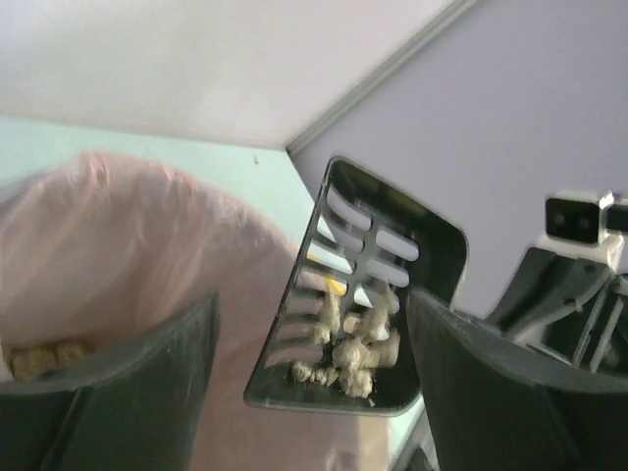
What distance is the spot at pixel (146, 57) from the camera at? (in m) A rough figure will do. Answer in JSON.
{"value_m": 0.49}

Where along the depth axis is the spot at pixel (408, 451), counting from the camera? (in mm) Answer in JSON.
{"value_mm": 707}

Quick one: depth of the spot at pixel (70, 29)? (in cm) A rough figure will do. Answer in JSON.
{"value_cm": 40}

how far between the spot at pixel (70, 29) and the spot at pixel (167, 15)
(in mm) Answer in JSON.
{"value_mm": 105}

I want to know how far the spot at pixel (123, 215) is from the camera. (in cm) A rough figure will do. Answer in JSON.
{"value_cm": 21}

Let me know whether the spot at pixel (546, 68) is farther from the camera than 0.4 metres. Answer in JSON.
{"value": true}

